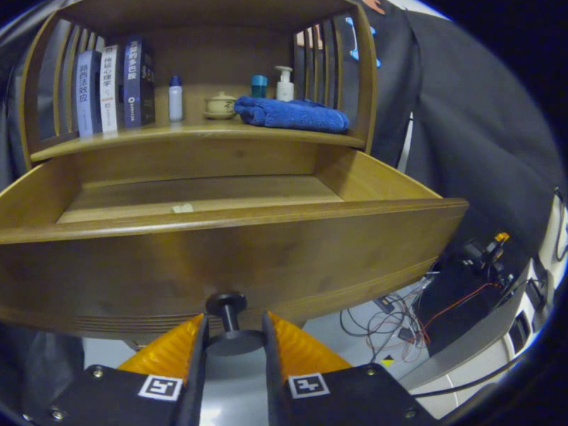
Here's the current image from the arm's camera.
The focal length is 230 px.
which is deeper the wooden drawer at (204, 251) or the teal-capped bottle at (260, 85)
The teal-capped bottle.

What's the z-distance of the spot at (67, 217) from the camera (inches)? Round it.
10 inches.

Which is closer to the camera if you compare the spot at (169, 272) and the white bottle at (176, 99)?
The spot at (169, 272).

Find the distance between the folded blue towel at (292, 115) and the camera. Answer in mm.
348 millimetres.

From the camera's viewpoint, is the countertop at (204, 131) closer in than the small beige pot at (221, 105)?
Yes.

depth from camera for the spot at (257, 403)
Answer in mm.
528 millimetres.

